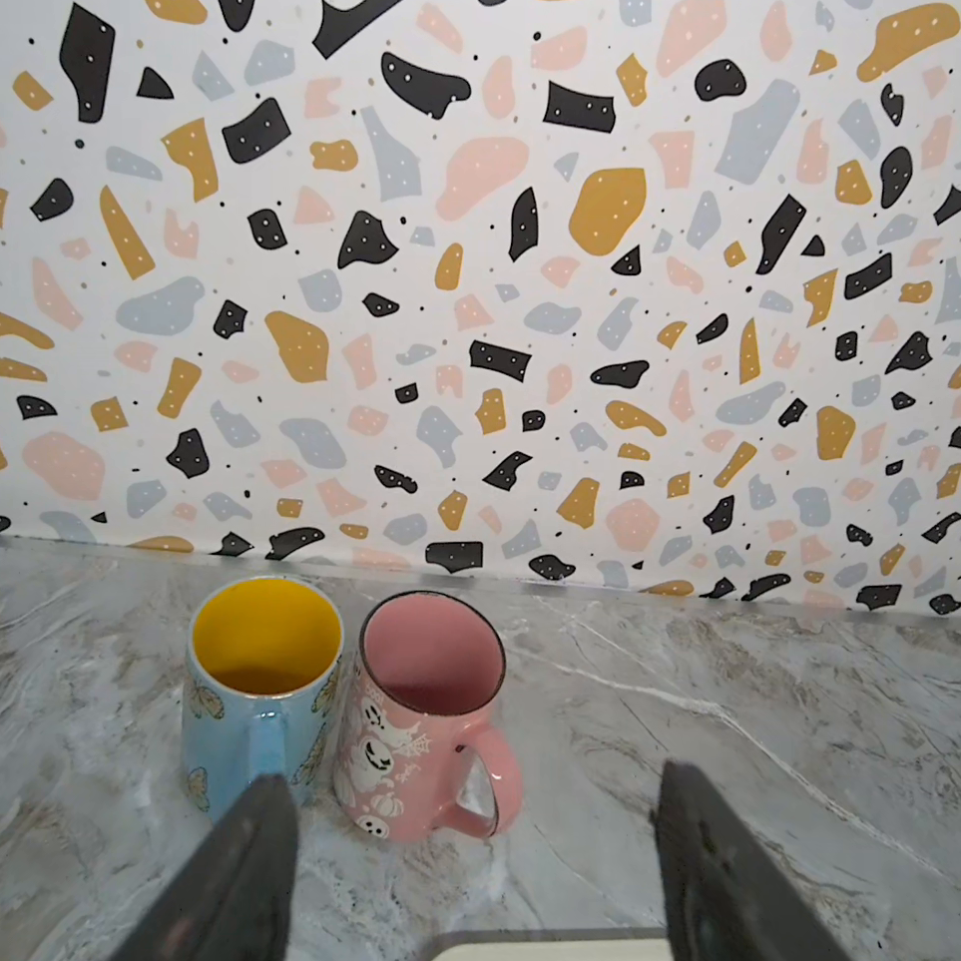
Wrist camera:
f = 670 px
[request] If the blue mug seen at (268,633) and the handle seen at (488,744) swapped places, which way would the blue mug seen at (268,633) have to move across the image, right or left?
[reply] right
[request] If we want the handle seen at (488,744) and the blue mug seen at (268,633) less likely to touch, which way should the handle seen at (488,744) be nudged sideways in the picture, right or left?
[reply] right
